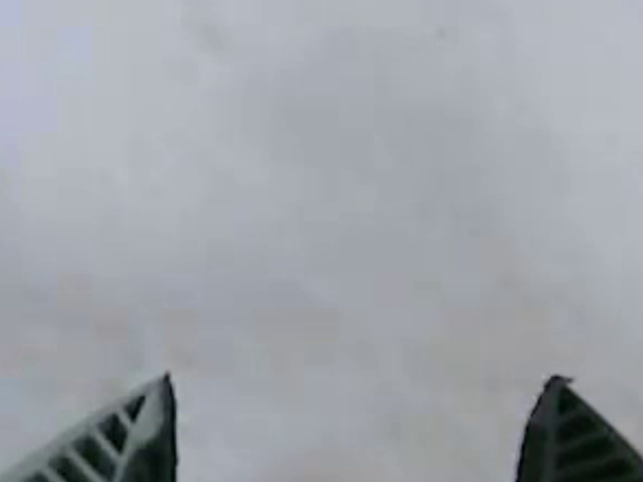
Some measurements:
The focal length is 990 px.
Input: What depth does the camera see the spot at x=507, y=192 at? Tell me briefly.
Output: 163 millimetres from the camera.
Input: What depth does the camera see the spot at x=280, y=430 at? Tell me briefly.
Output: 154 millimetres from the camera.
Input: What depth does the camera see the spot at x=503, y=373 at? Tell me briefly.
Output: 159 millimetres from the camera.
